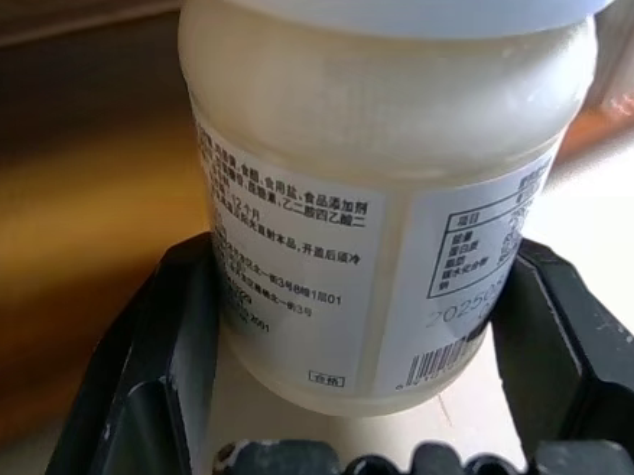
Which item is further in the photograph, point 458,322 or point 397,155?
point 458,322

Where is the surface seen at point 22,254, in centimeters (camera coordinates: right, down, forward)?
(-7.0, 0.4, 13.4)

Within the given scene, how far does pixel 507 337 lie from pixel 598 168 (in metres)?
0.113

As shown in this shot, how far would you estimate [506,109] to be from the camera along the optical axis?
2.46 inches

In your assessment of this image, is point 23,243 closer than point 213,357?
No

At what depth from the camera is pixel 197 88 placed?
0.071 m

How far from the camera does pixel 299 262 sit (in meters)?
0.075

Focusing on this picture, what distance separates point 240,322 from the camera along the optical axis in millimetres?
95

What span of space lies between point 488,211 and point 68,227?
0.357 feet

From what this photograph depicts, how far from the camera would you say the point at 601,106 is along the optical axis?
186mm

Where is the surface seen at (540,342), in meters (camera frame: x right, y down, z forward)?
(0.032, 0.015, 0.082)

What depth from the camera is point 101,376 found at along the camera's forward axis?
72 millimetres

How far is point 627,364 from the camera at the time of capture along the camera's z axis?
0.233ft

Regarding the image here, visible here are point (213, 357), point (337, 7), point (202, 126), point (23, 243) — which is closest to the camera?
point (337, 7)

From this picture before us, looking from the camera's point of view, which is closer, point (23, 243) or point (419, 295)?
point (419, 295)

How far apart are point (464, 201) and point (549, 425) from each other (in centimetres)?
3.6

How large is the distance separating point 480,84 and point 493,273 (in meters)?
0.031

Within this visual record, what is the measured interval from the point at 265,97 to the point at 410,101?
0.016m

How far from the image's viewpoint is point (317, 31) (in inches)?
2.30

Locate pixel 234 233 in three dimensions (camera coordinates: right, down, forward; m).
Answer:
(-0.012, -0.001, 0.080)

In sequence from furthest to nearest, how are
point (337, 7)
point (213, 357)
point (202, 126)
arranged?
point (213, 357) → point (202, 126) → point (337, 7)

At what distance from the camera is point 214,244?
9.2cm
